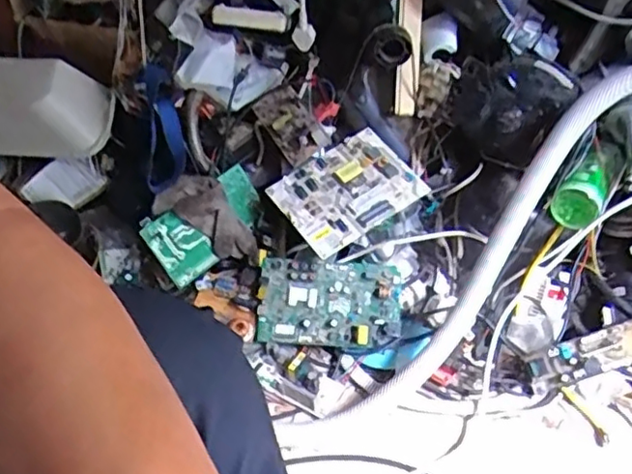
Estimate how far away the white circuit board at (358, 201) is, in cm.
93.5
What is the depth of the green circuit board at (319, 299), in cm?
94.3
